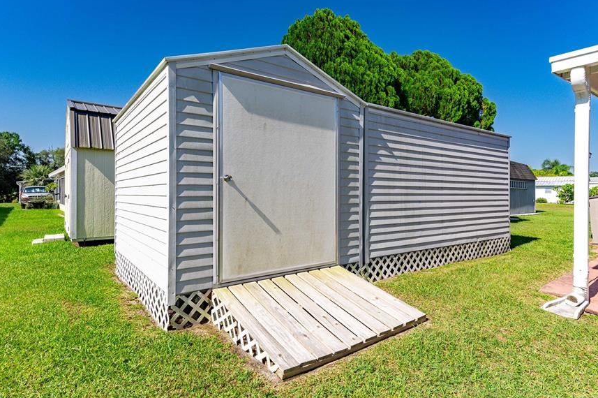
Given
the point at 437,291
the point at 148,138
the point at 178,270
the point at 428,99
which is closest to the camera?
the point at 178,270

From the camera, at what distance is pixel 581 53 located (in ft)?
11.6

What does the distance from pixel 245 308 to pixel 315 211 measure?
63.1 inches

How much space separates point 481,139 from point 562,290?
3.29m

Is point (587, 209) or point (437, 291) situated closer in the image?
point (587, 209)

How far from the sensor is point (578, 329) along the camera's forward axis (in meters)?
3.22

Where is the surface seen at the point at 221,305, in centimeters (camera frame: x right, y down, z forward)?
(-80, 109, 316)

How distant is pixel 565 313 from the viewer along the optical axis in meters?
3.59

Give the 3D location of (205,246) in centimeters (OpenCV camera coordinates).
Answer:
(-99, 50, 324)

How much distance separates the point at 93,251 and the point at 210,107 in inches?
221

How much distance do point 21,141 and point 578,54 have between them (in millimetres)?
62852

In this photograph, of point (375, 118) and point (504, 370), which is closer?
point (504, 370)

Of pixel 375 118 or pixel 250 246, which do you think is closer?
pixel 250 246

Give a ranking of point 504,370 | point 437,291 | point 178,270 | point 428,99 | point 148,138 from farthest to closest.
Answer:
point 428,99 → point 437,291 → point 148,138 → point 178,270 → point 504,370

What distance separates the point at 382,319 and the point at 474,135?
4.90m

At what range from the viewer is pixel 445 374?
7.94 feet

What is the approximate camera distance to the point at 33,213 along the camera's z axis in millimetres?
16278

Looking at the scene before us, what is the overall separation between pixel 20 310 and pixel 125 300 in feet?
3.62

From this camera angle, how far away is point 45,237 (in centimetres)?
787

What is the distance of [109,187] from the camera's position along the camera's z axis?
26.3 feet

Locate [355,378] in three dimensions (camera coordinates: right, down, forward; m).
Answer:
(0.42, 1.36, 2.36)

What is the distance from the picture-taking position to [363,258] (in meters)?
4.73

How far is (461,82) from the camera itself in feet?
44.4
